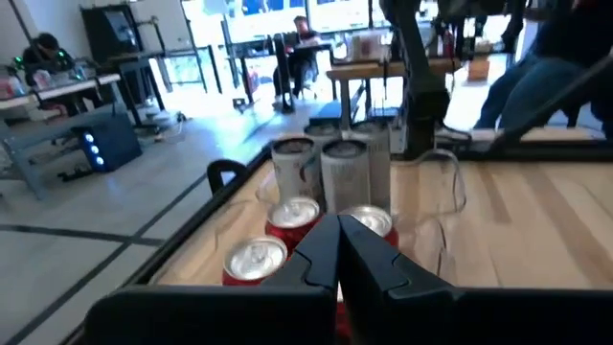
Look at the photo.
Q: Which is farther out, the red cans at (290, 216) or the spot at (290, 48)?
Options: the spot at (290, 48) | the red cans at (290, 216)
A: the spot at (290, 48)
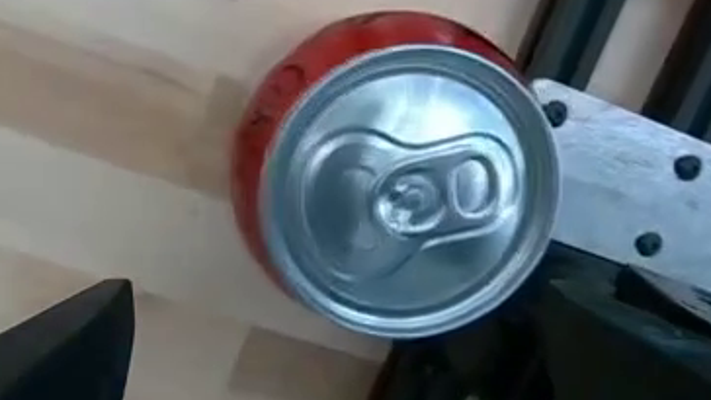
Q: Which is farther out, the spot at (227, 274) or the red can at (401, 172)?
Options: the red can at (401, 172) | the spot at (227, 274)
A: the spot at (227, 274)
